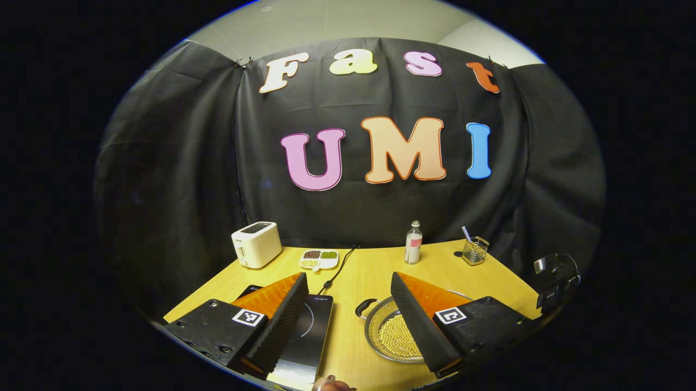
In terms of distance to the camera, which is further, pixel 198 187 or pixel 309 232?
pixel 309 232

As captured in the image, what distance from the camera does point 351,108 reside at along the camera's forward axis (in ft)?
2.07

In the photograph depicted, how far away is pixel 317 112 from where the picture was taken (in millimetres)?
658

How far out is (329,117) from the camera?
0.66 m

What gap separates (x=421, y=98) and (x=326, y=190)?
62.2 centimetres

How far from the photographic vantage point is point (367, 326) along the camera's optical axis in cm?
24.7

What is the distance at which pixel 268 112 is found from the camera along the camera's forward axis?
693mm

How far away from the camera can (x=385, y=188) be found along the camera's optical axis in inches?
27.39

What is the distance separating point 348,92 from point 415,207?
633 millimetres

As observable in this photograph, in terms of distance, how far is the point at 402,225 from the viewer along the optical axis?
28.50 inches

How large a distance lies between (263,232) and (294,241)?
9.73 inches

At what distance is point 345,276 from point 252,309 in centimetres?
52.8

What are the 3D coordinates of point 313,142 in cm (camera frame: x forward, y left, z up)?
(69.9, 14.6, 28.2)

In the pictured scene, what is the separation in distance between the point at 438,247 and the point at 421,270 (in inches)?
7.99

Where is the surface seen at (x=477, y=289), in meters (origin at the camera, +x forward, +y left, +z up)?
(0.360, -0.407, -0.315)

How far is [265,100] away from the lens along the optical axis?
679 mm

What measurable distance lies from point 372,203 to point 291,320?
0.65 meters

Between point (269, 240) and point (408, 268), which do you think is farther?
point (269, 240)

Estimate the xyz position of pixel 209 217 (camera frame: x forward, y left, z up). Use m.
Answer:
(0.607, 0.631, -0.088)

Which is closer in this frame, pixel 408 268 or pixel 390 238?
pixel 408 268

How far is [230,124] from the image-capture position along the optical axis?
2.280 ft
